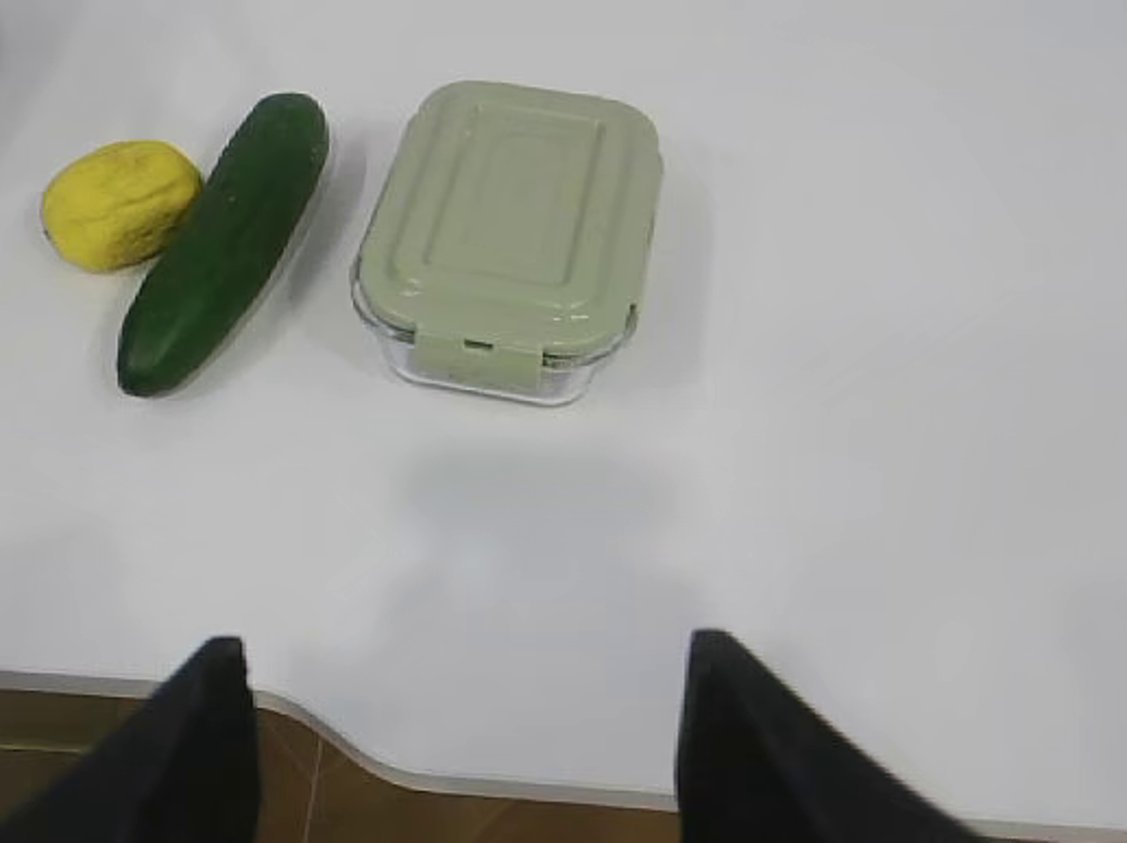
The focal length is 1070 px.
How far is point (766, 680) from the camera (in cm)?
10.6
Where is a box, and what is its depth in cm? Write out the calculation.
Pixel: (511, 229)
Edge pixels: (371, 216), (648, 265)
Size in the image = sqrt((648 - 371)^2 + (265 - 216)^2) = 281 px
Physical size ≈ 10.5 cm
Depth = focal length * physical size / size in the image = 1070 * 10.5 / 281 = 40.0 cm
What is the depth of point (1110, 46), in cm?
56.2
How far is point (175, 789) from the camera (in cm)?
9.2
